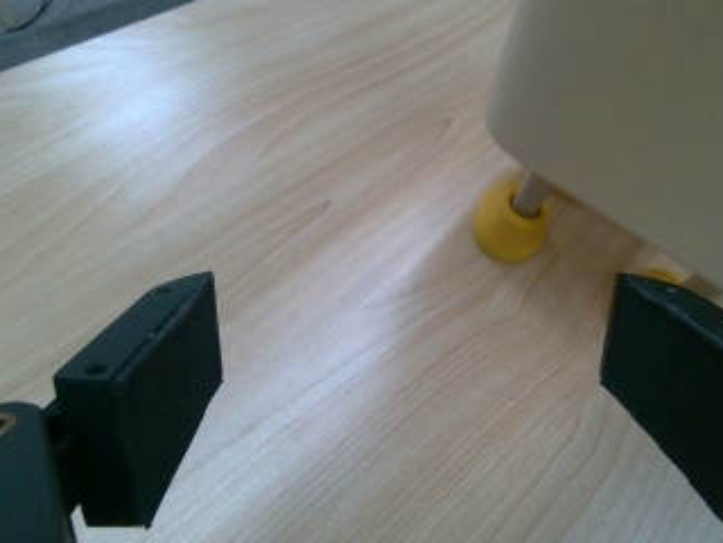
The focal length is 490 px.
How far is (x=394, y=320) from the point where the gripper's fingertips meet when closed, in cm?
11.1

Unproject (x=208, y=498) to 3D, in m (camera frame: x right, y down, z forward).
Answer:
(-0.056, 0.083, 0.180)

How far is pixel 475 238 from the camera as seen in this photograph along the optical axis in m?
0.25

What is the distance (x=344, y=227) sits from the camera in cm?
24.7

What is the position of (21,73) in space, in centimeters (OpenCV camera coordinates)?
(-19.6, -11.4, 28.3)

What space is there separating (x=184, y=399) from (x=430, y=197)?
0.20 meters

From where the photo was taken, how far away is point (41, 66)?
0.29m

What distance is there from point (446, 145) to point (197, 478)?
0.695 ft

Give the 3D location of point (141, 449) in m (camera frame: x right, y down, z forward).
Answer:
(-0.031, 0.025, 0.069)

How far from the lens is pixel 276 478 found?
0.607 ft

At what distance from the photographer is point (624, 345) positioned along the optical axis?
91 mm

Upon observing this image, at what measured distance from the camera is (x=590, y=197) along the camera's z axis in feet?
0.56

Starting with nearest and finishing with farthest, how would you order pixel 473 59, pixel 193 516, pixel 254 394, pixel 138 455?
1. pixel 138 455
2. pixel 193 516
3. pixel 254 394
4. pixel 473 59

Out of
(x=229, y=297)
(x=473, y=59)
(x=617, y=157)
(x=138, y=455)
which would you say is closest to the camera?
(x=138, y=455)

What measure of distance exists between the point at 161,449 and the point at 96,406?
0.050 feet

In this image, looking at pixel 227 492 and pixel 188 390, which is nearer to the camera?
pixel 188 390

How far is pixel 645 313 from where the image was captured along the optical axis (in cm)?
8.5

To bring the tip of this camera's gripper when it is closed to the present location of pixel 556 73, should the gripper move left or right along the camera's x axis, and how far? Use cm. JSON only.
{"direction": "right", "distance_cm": 5.1}

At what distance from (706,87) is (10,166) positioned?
0.964 feet

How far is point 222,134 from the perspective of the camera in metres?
0.27

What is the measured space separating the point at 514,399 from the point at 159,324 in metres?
0.17

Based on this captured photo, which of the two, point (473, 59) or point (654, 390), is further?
point (473, 59)

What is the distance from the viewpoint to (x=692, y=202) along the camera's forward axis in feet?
0.49

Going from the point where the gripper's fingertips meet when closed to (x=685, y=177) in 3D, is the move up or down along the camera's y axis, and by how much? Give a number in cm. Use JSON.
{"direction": "up", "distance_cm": 3.6}

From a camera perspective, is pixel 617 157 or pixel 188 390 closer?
pixel 188 390

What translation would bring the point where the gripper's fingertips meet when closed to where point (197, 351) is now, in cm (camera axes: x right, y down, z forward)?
(-4.0, 0.7, -2.6)
